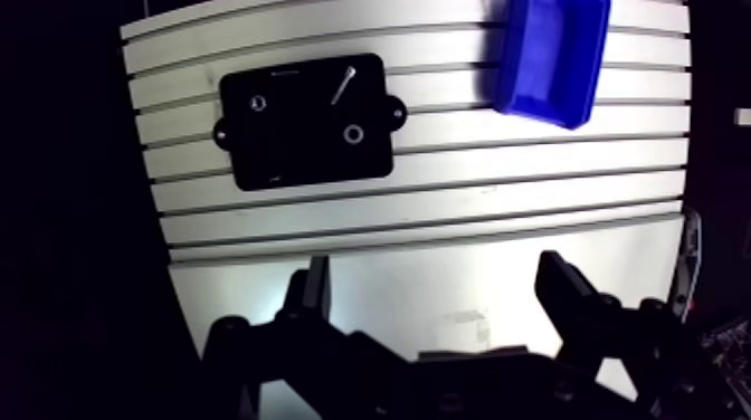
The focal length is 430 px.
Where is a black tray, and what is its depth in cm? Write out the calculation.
Position in the image: (293, 156)
Opposite edges: (213, 132), (407, 111)
Size in the image = sqrt((407 - 213)**2 + (132 - 111)**2) = 195 px
Real size ~ 24.2 cm
Distance = focal length * real size / size in the image = 430 * 24.2 / 195 = 53.4 cm
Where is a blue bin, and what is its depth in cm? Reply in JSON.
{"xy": [552, 57], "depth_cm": 47.6}
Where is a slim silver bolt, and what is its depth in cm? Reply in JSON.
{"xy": [341, 88], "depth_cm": 49.0}
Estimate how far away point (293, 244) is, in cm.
57.9
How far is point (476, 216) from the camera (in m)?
0.555
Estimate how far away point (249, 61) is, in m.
0.493
